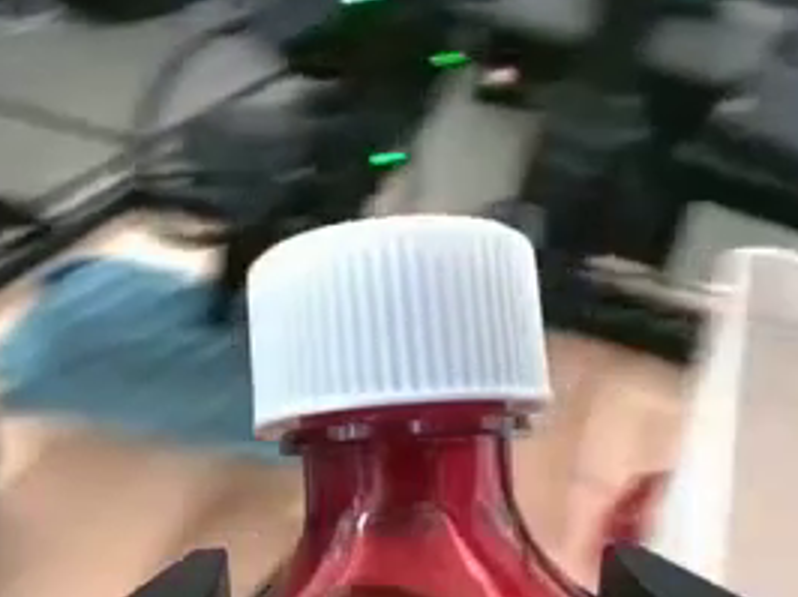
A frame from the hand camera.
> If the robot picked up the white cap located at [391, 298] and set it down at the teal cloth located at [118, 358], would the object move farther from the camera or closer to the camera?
Farther.
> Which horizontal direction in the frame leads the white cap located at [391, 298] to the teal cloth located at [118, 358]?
Left.
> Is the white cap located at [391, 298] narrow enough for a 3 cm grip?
Yes.
